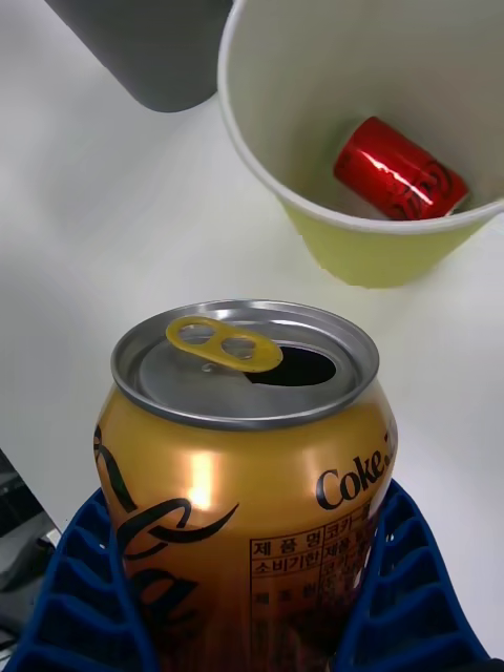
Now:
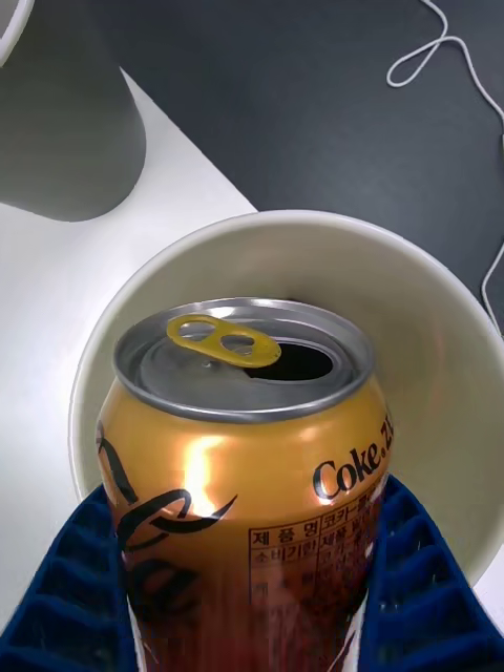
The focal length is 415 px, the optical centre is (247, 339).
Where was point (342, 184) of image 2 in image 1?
hidden
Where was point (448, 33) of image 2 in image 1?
out of view
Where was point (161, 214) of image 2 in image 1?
hidden
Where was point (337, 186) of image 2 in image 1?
hidden
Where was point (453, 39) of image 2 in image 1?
out of view
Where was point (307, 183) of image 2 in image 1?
hidden
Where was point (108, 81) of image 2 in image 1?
out of view
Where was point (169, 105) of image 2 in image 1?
hidden
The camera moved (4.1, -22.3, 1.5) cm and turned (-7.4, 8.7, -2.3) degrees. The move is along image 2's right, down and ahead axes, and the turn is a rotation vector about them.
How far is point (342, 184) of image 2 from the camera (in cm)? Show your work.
Match in image 1: hidden, so can't triangulate
Depth by eye ≈ 106.1 cm
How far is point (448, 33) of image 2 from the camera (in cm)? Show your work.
Match in image 1: out of view, so can't triangulate
Depth by eye ≈ 103.8 cm
